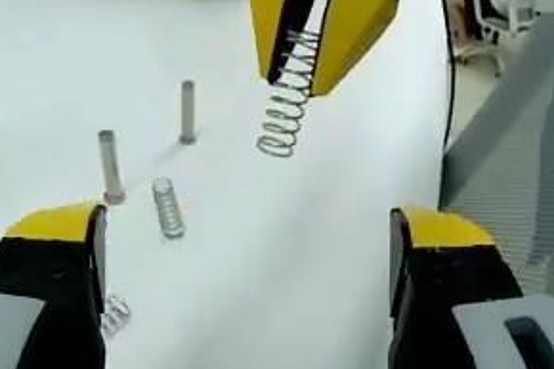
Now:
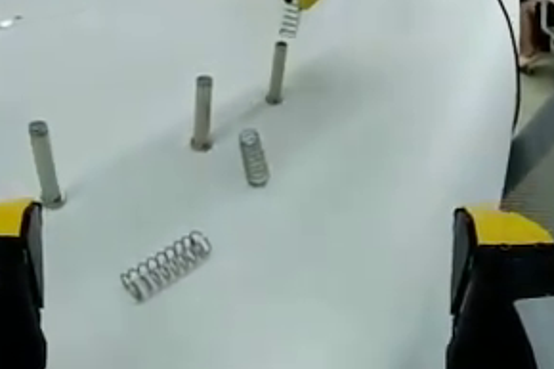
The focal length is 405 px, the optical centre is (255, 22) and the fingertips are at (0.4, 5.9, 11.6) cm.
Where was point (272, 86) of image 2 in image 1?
[184, 126]
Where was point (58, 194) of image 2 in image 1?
out of view
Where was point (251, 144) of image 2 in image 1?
[164, 193]
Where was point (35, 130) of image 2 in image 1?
out of view
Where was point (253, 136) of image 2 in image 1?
[166, 184]
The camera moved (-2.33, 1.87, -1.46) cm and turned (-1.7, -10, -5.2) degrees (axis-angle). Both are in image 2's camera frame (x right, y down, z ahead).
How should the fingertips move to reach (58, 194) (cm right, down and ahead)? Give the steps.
Match in image 1: out of view, so can't triangulate
Depth by eye ≈ 21.3 cm
Right of the camera ≈ -12.2 cm
Down from the camera ≈ 10.6 cm
Offset = (right, down, depth) - fingertips = (-12.2, 10.6, 21.3) - (0.4, 5.9, 11.6) = (-12.6, 4.7, 9.7) cm
If I closed now, would that point be between the fingertips? no
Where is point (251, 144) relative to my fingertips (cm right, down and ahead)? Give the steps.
Match in image 1: (164, 193)
Lens distortion: too large to triangulate
Depth by eye ≈ 29.4 cm
Right of the camera ≈ -0.4 cm
Down from the camera ≈ 9.2 cm
Offset = (right, down, depth) - fingertips = (-0.4, 9.2, 29.4) - (0.4, 5.9, 11.6) = (-0.8, 3.3, 17.8) cm
If I closed now, would that point be between the fingertips? no
